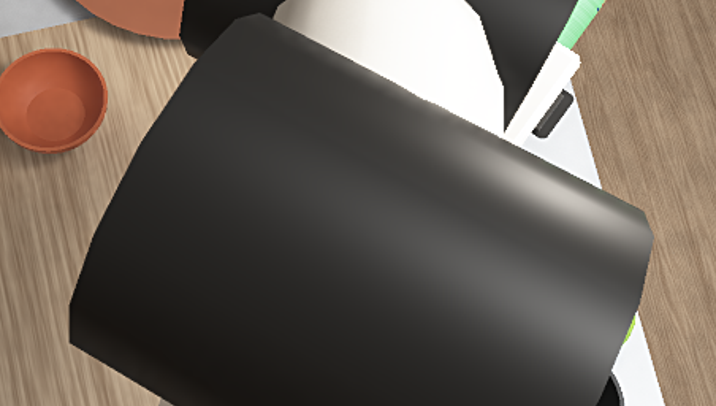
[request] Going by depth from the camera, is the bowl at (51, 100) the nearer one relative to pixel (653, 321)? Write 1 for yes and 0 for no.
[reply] 1
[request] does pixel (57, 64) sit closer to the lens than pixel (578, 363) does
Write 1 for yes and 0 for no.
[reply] 0
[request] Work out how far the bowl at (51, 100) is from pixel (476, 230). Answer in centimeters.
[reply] 62.6
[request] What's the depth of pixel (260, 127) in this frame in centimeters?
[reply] 23.2
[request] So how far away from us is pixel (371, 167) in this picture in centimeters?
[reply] 23.2
